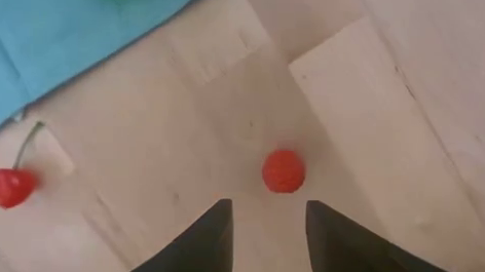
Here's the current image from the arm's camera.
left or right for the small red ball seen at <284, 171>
right
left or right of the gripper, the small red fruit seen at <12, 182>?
left
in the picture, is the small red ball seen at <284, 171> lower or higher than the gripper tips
higher
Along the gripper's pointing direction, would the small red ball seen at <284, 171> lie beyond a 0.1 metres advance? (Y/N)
N
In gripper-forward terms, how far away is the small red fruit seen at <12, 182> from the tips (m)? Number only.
0.091
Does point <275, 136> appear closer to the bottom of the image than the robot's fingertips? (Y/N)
N
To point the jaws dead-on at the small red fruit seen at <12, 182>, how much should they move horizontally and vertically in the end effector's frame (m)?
left 0.153, down 0.028
